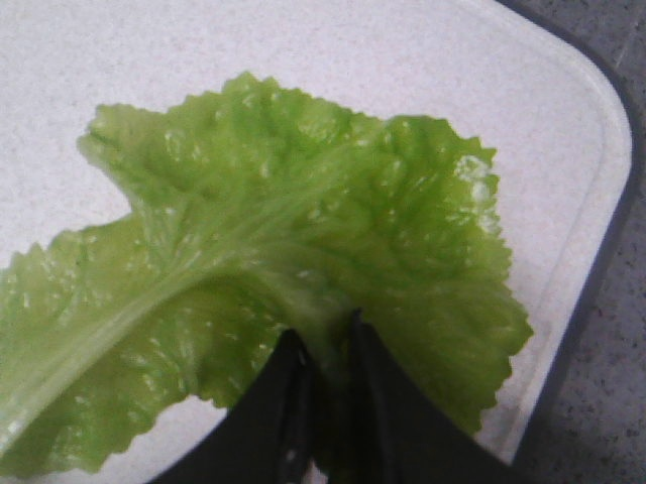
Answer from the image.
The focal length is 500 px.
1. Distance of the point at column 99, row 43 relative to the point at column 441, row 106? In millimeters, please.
107 mm
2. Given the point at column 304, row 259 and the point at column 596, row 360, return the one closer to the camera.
The point at column 304, row 259
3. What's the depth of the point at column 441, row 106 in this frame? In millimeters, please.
162 mm
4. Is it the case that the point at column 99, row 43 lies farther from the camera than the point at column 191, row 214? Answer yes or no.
Yes
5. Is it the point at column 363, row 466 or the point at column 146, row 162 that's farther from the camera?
The point at column 146, row 162
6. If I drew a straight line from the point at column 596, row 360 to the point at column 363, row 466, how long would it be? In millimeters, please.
99 mm
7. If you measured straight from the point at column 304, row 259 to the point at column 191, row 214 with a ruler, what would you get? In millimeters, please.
31 mm
